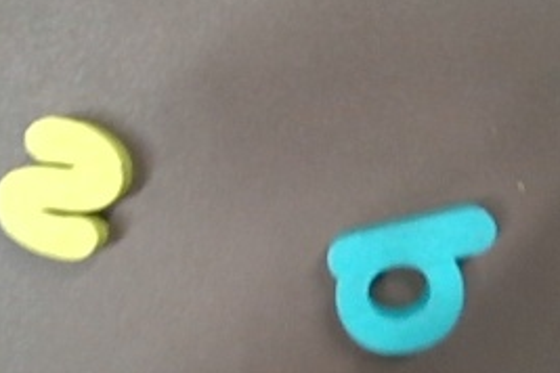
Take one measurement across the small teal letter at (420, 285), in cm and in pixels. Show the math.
Physical span: about 2.4 cm
Opposite edges: (405, 219), (434, 343)
Span in the image = sqrt((434 - 405)^2 + (343 - 219)^2) = 127 px
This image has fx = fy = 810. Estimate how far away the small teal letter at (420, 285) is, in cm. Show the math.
Depth = focal length * physical span / span in the image = 810 * 2.4 / 127 = 15.3 cm
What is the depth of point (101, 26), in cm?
14.8
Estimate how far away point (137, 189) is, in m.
0.153
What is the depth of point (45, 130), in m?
0.142
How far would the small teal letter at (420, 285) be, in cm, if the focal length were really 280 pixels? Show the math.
Depth = focal length * physical span / span in the image = 280 * 2.4 / 127 = 5.3 cm
